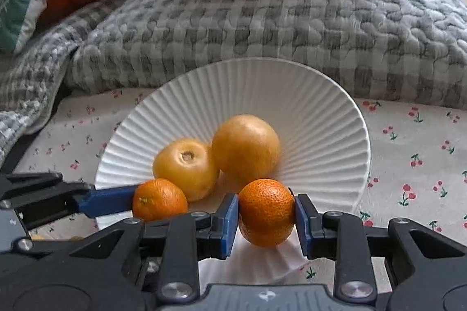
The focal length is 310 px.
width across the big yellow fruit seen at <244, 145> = 0.050 m.
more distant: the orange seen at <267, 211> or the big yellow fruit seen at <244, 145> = The big yellow fruit.
